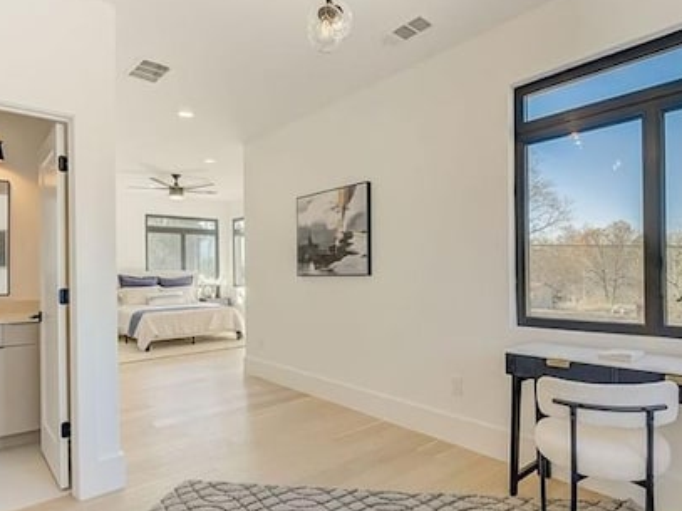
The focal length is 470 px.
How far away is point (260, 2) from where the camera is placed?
9.34 ft

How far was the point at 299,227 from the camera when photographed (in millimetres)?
4903

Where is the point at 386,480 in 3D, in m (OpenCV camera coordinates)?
(0.27, 1.33, 2.76)

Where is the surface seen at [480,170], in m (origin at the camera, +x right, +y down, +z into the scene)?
(0.96, -0.58, 3.20)

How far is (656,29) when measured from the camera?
2366 millimetres

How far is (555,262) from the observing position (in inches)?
114

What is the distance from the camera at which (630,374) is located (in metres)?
2.09

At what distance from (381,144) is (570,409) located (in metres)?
2.72

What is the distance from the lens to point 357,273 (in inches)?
165

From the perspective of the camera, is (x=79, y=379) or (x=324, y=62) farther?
(x=324, y=62)

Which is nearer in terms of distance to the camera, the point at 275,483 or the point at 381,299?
the point at 275,483

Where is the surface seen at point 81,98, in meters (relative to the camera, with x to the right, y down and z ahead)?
(-1.45, -0.88, 2.78)

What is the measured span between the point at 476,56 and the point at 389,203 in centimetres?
128

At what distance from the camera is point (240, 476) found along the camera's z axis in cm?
286

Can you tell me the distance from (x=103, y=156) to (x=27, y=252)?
171 centimetres

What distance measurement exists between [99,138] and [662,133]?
3.11m

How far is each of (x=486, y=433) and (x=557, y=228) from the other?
1.42m

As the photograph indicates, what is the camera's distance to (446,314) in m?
3.42

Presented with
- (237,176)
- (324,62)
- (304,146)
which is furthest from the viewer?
(237,176)

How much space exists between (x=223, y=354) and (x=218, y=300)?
314cm

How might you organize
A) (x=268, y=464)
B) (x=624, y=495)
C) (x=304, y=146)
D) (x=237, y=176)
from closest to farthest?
(x=624, y=495) < (x=268, y=464) < (x=304, y=146) < (x=237, y=176)

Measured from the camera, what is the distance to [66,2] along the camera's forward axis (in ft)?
9.06

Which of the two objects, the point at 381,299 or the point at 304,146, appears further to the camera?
the point at 304,146
